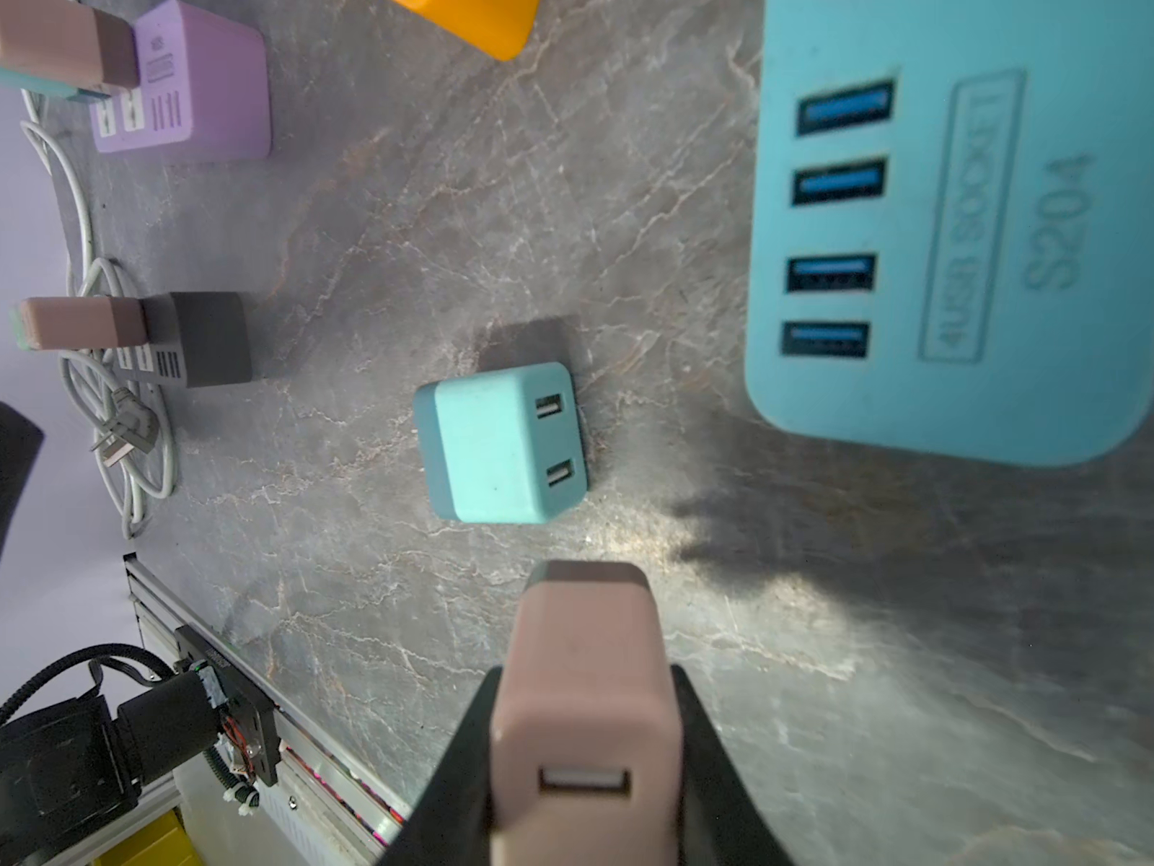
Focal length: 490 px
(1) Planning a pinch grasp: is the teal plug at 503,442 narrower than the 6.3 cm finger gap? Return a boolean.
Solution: True
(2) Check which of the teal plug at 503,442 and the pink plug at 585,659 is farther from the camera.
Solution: The teal plug.
